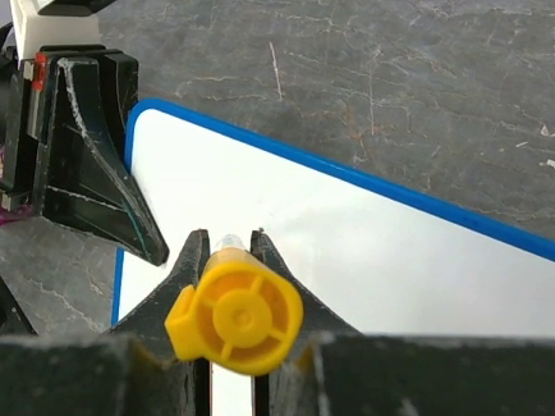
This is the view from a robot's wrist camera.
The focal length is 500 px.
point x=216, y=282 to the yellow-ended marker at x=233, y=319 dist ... 0.6 centimeters.
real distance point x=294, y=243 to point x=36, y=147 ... 15.9 centimeters.
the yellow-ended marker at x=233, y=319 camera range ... 6.9 centimeters.
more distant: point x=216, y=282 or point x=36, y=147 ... Point x=36, y=147.
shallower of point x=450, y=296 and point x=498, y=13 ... Point x=450, y=296.
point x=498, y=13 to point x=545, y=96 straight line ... 8.5 centimeters.
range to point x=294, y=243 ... 24.4 centimeters.
